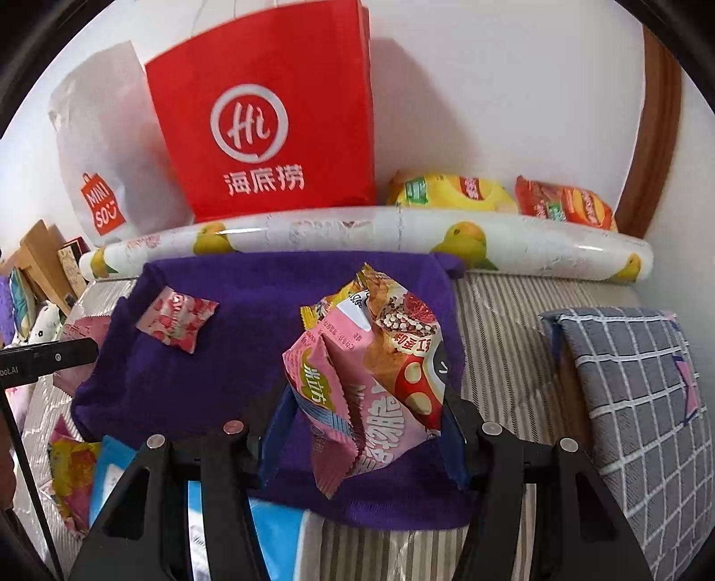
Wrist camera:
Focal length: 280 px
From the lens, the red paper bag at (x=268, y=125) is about 20.6cm away.
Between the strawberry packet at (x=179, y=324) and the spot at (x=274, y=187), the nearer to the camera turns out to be the strawberry packet at (x=179, y=324).
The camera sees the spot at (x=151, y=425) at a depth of 16.5cm.
